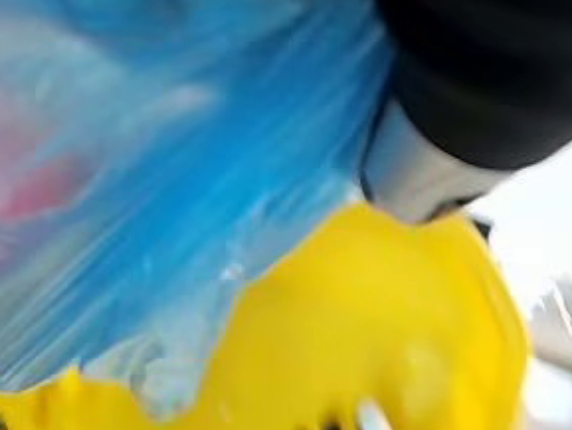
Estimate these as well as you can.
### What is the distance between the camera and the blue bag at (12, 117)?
11.0 cm

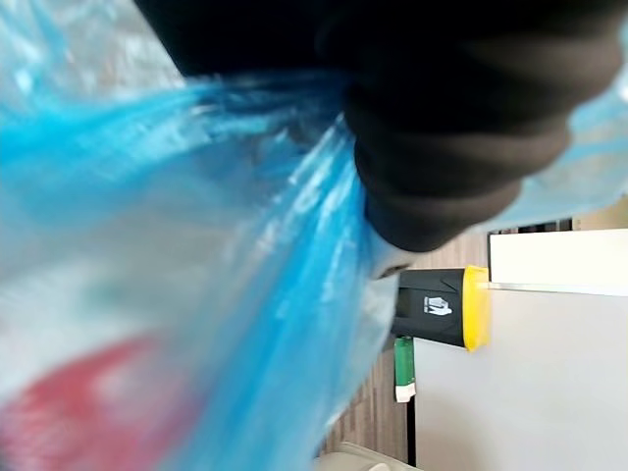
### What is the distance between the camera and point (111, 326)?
12.8 cm

